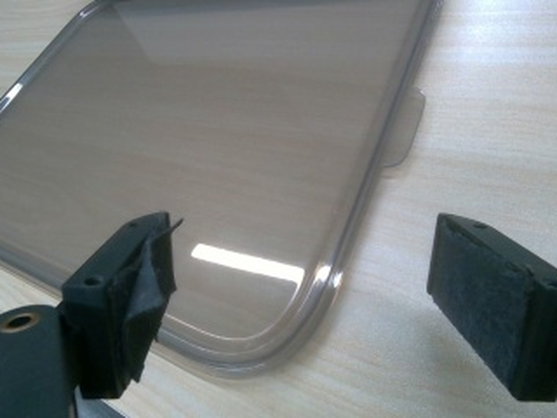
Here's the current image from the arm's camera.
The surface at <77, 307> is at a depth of 6.5 cm.
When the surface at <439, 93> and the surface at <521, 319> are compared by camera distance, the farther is the surface at <439, 93>.
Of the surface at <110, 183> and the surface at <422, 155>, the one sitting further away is the surface at <110, 183>.
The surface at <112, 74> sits 27.6 cm from the camera.
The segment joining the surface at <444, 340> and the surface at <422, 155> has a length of 7.4 cm.
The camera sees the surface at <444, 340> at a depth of 12.4 cm.
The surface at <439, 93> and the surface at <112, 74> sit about 22.7 cm from each other.
